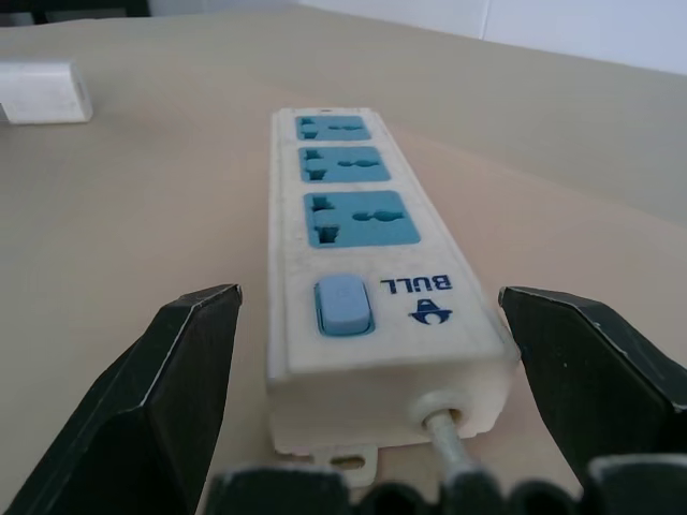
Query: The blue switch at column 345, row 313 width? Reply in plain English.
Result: Best guess: 0.011 m.
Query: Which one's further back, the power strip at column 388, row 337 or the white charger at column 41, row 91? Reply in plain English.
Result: the white charger
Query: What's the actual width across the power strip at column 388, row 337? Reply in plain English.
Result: 0.050 m, roughly.
